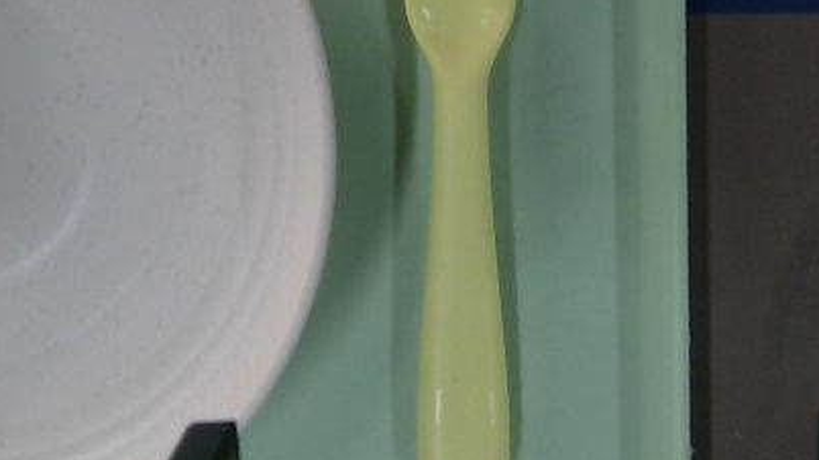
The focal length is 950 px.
fingertip plane to the plate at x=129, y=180 = 64 mm.
the plate offset from gripper (L/R) = 88 mm left.
EE-frame vertical error the plate = 32 mm up.
